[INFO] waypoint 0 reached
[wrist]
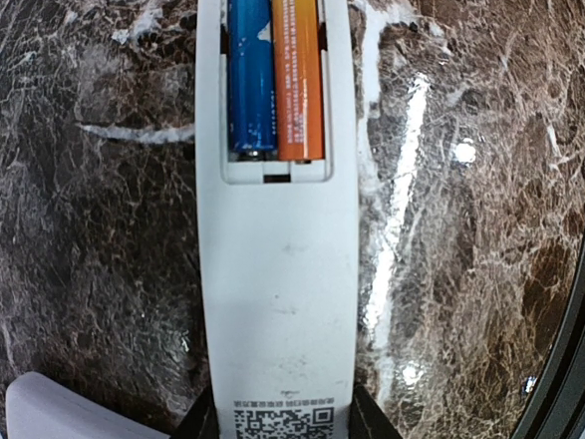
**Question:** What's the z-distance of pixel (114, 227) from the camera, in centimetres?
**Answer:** Roughly 9.1cm from the viewpoint.

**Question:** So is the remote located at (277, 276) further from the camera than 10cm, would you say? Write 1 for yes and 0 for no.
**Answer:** 0

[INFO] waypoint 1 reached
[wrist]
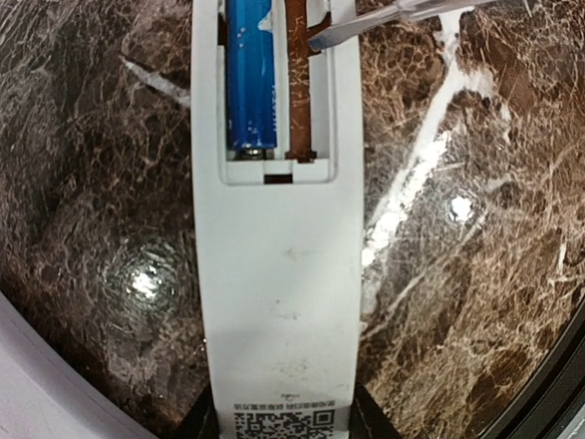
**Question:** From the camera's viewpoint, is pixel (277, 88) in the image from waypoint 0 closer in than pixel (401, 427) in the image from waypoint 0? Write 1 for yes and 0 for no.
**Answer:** 1

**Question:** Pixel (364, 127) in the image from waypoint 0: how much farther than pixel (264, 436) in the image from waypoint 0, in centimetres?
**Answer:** 2.7cm.

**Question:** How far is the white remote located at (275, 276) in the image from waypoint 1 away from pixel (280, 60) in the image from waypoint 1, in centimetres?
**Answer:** Estimated: 4.7cm.

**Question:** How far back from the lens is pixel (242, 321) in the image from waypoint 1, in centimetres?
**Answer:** It's roughly 7.1cm from the lens.

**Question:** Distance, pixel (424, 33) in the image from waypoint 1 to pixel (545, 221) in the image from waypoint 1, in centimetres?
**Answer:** Somewhere around 7.4cm.

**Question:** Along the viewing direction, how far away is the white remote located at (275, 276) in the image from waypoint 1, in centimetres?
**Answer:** It's roughly 7.0cm from the lens.

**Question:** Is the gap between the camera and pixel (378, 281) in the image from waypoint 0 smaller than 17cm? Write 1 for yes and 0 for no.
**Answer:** 1

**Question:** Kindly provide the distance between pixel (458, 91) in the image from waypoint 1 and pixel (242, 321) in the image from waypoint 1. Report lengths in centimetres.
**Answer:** About 8.6cm, straight-line.

